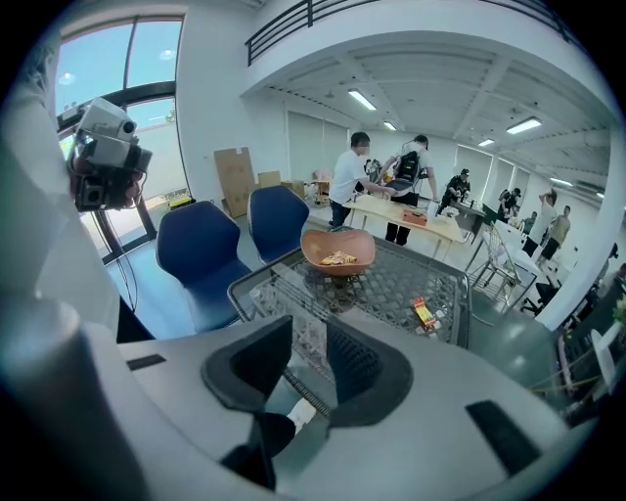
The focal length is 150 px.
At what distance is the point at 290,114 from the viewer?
2925 mm

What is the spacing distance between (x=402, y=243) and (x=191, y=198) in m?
3.807

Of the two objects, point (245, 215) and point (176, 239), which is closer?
point (176, 239)

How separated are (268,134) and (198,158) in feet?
5.295

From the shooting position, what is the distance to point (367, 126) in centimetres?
457.1

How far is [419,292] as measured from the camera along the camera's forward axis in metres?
0.398

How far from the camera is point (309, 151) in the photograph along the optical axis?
386.1cm

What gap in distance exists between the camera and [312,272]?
1.612ft

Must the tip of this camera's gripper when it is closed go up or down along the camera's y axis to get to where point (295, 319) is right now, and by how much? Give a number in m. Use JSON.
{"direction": "down", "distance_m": 0.125}

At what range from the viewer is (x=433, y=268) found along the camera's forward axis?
48.0 centimetres

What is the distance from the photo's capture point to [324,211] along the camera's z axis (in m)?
3.632

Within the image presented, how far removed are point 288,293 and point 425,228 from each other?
153.8 cm

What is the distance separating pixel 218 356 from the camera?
0.050m

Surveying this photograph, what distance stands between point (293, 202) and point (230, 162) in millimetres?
2308

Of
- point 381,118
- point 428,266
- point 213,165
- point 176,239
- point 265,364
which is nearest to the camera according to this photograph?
point 265,364

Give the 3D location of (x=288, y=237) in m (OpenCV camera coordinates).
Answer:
(-0.165, -0.068, 1.001)

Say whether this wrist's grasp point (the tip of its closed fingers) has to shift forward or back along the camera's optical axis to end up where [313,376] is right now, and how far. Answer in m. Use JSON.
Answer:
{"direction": "forward", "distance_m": 0.122}

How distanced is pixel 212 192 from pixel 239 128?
137.9cm

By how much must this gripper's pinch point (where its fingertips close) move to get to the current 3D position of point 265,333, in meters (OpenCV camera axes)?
(-0.020, -0.003, -0.030)

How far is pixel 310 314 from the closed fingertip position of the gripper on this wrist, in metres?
0.274

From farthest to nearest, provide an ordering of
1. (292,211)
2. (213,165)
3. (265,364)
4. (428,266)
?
(213,165) > (292,211) > (428,266) > (265,364)

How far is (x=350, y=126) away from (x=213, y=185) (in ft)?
17.089

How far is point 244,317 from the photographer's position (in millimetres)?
323

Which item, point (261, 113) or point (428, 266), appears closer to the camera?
point (428, 266)

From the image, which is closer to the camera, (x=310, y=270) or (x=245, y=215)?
(x=310, y=270)

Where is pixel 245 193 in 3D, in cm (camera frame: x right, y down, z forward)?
(-135.2, -110.3, 277.2)

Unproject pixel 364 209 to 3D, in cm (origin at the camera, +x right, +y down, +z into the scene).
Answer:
(62.0, -44.3, 166.7)
